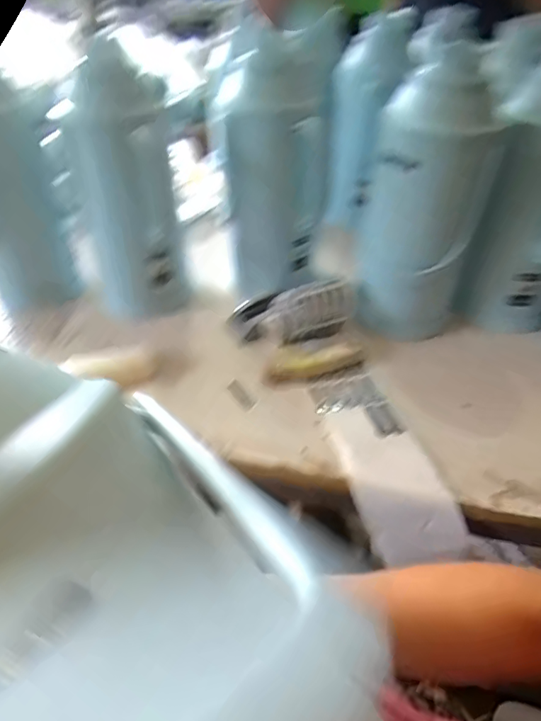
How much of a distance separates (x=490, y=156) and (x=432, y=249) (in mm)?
181

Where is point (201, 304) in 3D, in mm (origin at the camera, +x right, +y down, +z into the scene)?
(-119, -95, 837)

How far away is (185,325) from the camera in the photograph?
748mm

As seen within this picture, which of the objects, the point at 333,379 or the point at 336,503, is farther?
the point at 333,379

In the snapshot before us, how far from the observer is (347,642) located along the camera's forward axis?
0.358 m

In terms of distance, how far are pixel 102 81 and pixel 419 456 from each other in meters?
0.617

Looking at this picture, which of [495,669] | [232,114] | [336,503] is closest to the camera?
[495,669]

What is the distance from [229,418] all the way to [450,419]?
280 mm

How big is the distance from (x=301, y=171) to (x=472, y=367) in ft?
1.186

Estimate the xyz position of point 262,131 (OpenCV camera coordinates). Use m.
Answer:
(-0.011, -0.303, 0.643)

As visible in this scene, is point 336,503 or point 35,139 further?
point 35,139

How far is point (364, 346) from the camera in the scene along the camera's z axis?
69.6 cm

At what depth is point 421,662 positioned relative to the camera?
13.85 inches

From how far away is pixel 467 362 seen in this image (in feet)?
2.259

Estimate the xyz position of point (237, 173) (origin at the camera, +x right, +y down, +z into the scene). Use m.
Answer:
(-0.046, -0.264, 0.688)

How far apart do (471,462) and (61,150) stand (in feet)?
2.204

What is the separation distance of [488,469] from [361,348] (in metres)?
0.232

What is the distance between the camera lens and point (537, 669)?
34.1 centimetres

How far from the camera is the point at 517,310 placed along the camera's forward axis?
721 mm

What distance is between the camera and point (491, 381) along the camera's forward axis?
670 millimetres

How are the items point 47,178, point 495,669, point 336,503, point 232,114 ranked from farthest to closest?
1. point 47,178
2. point 232,114
3. point 336,503
4. point 495,669

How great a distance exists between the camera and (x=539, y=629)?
34.2cm

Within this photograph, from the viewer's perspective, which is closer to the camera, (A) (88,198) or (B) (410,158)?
(B) (410,158)
